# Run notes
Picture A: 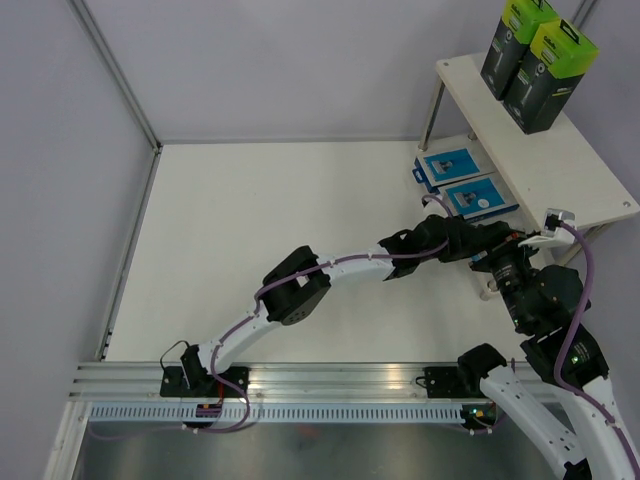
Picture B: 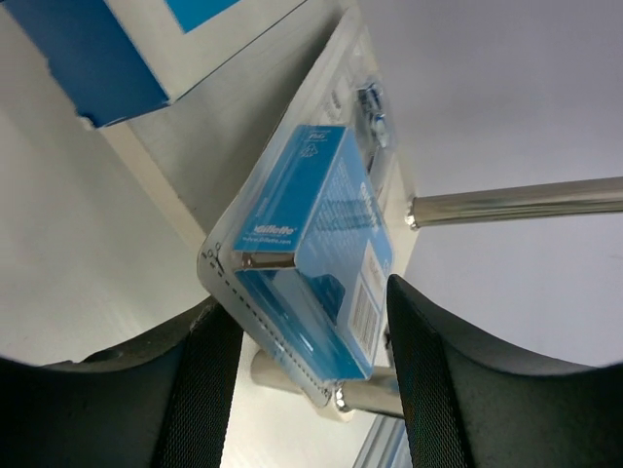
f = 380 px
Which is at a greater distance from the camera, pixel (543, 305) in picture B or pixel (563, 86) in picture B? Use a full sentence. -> From the camera's viewpoint, the farther of pixel (543, 305) in picture B and pixel (563, 86) in picture B is pixel (543, 305) in picture B.
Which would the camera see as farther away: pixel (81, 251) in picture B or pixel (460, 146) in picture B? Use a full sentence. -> Of the two, pixel (81, 251) in picture B and pixel (460, 146) in picture B, the farther is pixel (460, 146) in picture B.
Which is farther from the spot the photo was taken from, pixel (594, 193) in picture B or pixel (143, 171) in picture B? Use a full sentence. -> Depth comparison of pixel (594, 193) in picture B and pixel (143, 171) in picture B: the farther is pixel (594, 193) in picture B.
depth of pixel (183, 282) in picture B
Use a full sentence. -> In camera coordinates, pixel (183, 282) in picture B has a depth of 205 mm.
